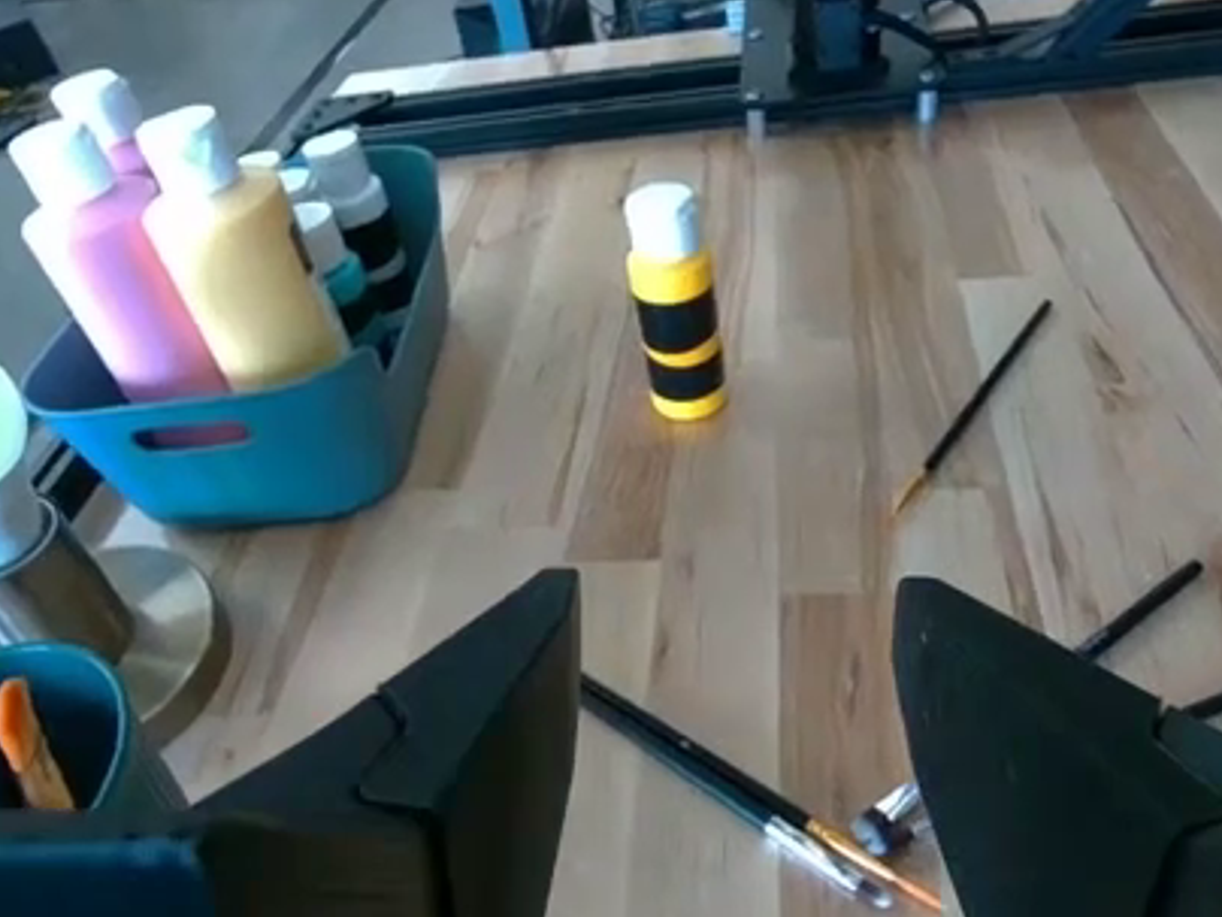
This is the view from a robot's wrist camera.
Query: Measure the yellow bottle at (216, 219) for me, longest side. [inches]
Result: Roughly 4.0 inches.
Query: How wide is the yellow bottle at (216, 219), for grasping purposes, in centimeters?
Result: 4.6 centimeters, roughly.
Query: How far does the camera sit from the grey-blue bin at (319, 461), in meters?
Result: It's 0.389 meters away.
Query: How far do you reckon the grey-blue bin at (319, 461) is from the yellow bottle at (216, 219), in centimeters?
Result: I'd say 10.0 centimeters.
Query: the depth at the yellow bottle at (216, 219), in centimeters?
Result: I'd estimate 33.6 centimeters.
